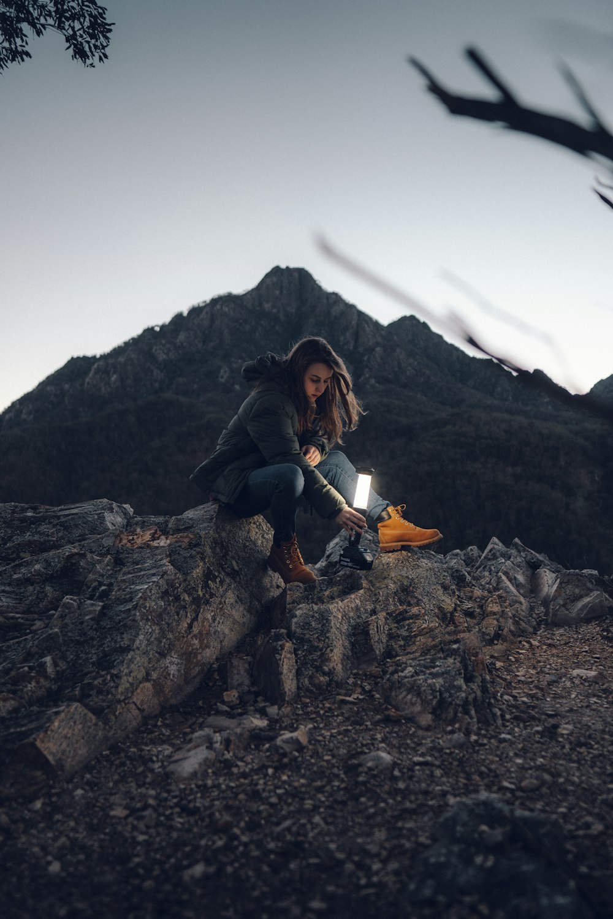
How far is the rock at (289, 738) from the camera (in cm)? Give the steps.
Endpoints: (275, 745), (307, 732)
Actual span ≈ 20.0 cm
Apparent span = sqrt((307 - 275)^2 + (745 - 732)^2) = 35 px
Focal length ≈ 490 px
Depth = focal length * actual span / apparent span = 490 * 20.0 / 35 = 280.0 cm
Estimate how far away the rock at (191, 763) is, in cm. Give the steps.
Endpoints: (172, 777), (210, 749)
Actual span ≈ 25.4 cm
Apparent span = sqrt((210 - 172)^2 + (777 - 749)^2) = 47 px
Depth = focal length * actual span / apparent span = 490 * 25.4 / 47 = 264.8 cm
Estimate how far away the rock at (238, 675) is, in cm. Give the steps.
Endpoints: (240, 654), (240, 696)
Actual span ≈ 30.8 cm
Apparent span = 696 - 654 = 42 px
Depth = focal length * actual span / apparent span = 490 * 30.8 / 42 = 359.3 cm
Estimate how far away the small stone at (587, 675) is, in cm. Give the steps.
Endpoints: (571, 674), (604, 677)
Actual span ≈ 25.6 cm
Apparent span = sqrt((604 - 571)^2 + (677 - 674)^2) = 33 px
Depth = focal length * actual span / apparent span = 490 * 25.6 / 33 = 380.1 cm
